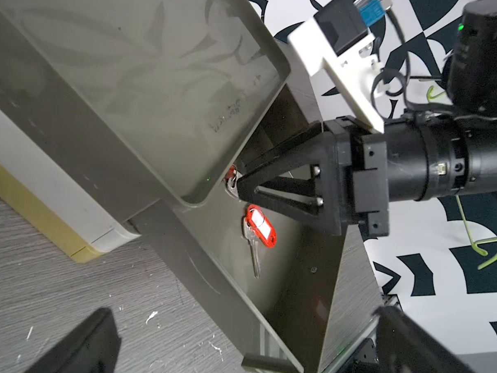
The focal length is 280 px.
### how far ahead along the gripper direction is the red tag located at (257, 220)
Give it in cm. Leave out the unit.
15.5

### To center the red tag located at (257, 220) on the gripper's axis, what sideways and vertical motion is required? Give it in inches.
right: 0.6, down: 3.0

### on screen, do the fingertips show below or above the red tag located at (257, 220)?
below

